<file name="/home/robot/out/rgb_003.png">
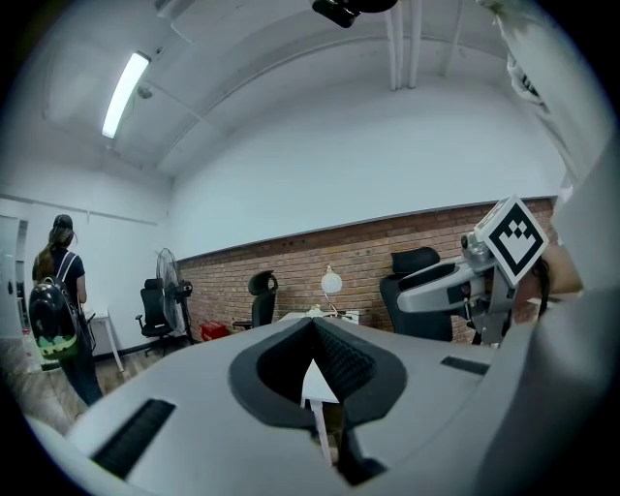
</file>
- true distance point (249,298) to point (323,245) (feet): 3.2
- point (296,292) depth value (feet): 4.2
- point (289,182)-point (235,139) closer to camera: point (289,182)
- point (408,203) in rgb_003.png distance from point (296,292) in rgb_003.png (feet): 3.9
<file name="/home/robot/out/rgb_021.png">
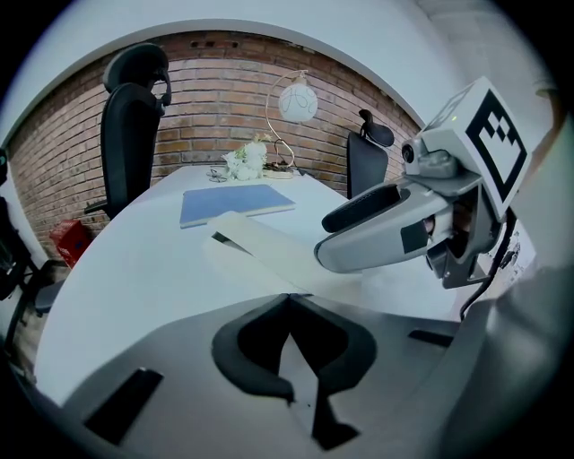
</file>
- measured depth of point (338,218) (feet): 0.5
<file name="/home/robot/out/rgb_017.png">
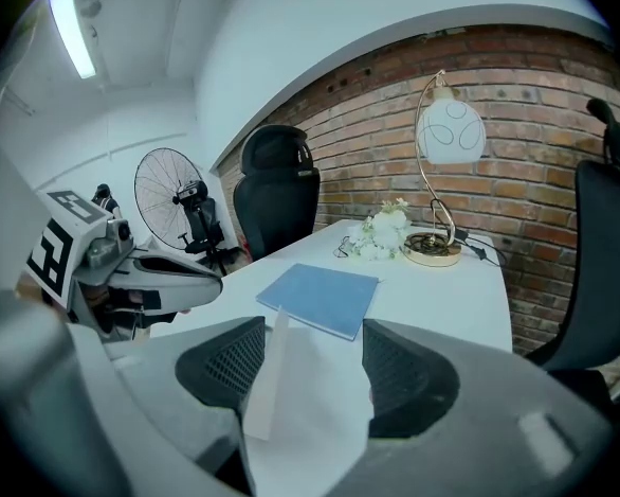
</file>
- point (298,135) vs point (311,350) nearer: point (311,350)
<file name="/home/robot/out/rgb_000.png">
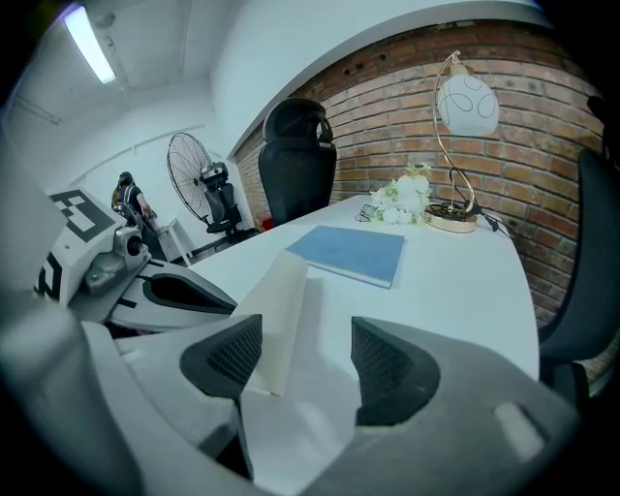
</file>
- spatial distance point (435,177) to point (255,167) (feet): 5.8
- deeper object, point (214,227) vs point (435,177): point (214,227)
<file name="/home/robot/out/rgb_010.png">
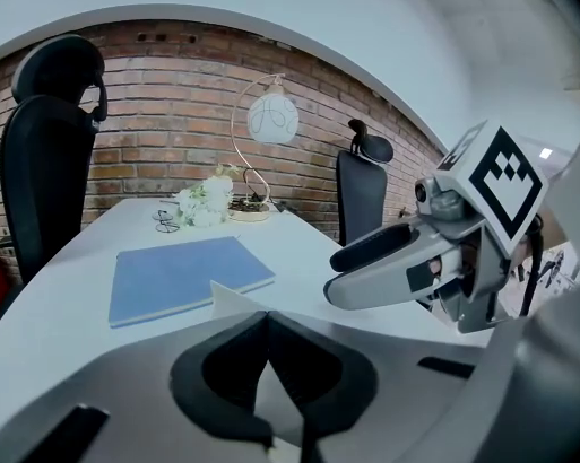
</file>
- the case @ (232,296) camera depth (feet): 0.5
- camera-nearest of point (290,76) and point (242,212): point (242,212)
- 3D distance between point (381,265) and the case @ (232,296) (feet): 0.4
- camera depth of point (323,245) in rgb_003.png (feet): 4.1
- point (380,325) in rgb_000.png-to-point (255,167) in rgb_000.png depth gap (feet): 5.1
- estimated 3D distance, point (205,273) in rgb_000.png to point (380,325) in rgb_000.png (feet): 1.2
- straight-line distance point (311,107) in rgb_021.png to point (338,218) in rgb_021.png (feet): 1.4
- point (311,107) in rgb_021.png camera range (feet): 1.1
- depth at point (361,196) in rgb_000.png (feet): 2.2
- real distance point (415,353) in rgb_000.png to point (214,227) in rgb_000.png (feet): 8.4
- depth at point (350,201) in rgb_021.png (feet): 0.5
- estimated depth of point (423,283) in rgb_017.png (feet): 0.9
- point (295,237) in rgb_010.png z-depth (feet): 1.4
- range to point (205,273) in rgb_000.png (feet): 1.0
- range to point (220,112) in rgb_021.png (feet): 1.6
